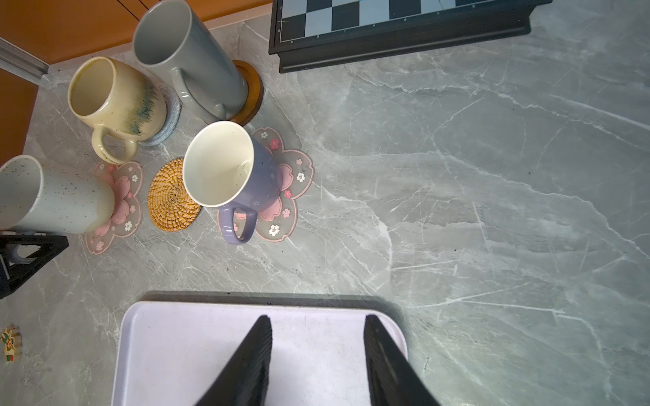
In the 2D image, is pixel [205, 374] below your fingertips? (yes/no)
Yes

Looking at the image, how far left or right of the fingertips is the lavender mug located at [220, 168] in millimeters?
Left: 126 mm

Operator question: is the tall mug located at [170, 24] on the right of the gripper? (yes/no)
No

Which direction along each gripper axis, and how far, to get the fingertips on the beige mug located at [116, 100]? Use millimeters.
Left: 266 mm, up: 62 mm and forward: 254 mm

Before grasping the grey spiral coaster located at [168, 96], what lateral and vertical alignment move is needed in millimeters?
Left: 261 mm and up: 59 mm

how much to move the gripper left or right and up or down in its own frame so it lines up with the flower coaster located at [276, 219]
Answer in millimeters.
Left: 58 mm and down: 71 mm

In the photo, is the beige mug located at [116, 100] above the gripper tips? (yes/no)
Yes

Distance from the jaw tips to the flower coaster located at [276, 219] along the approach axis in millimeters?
Approximately 198 mm

